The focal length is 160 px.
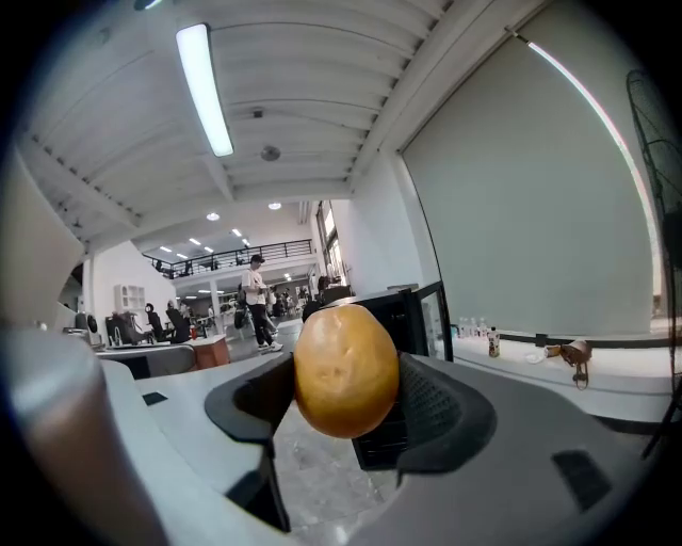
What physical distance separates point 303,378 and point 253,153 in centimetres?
256.4

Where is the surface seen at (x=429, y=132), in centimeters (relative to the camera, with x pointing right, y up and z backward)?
(94.6, 154.2, -130.5)

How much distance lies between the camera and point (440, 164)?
133.6 centimetres

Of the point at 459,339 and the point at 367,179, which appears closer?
the point at 459,339

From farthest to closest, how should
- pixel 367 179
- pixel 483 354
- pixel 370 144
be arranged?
pixel 367 179
pixel 370 144
pixel 483 354

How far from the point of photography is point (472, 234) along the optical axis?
3.980ft

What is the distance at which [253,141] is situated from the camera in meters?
1.50

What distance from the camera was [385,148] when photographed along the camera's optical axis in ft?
5.81

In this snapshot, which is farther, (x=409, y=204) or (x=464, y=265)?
(x=409, y=204)

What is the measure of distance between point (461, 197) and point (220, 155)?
2.40 m

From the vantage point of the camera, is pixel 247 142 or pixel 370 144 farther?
pixel 370 144

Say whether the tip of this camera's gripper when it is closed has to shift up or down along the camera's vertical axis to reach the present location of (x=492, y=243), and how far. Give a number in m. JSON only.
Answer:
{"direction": "up", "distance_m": 0.301}

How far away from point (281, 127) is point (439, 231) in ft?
7.13

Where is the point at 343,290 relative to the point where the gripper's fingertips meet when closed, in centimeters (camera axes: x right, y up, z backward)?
(0.9, -26.5, -285.3)

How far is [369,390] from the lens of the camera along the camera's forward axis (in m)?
0.07

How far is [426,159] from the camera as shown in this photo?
1.47 meters

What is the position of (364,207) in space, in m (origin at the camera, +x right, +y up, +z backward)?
(0.354, 1.093, -2.546)

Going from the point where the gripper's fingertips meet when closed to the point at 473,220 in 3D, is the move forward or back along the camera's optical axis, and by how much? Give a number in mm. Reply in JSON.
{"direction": "forward", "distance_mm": 1068}

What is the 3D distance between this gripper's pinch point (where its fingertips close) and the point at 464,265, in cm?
171.9

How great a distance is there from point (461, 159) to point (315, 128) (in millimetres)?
1685

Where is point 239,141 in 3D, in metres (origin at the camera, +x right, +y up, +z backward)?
(-1.258, 1.594, -1.415)

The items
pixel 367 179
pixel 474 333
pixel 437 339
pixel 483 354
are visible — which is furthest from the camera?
pixel 367 179

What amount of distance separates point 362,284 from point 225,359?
2653mm

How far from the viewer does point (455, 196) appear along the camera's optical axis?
129.1 centimetres

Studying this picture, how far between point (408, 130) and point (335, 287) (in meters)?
2.61

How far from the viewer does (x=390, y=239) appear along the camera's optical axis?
2047 mm

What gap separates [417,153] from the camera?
61.73 inches
